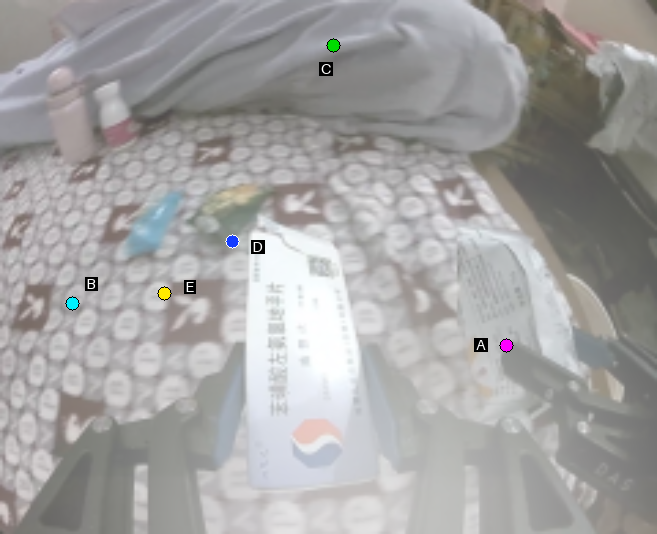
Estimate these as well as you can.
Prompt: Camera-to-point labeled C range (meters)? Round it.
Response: Approx. 0.25 meters

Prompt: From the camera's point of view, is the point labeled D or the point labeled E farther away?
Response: The point labeled D

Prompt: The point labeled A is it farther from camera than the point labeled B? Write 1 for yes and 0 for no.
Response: 0

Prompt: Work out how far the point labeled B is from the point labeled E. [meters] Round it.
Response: Approx. 0.10 meters

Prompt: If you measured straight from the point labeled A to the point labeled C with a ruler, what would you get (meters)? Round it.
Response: Approx. 0.31 meters

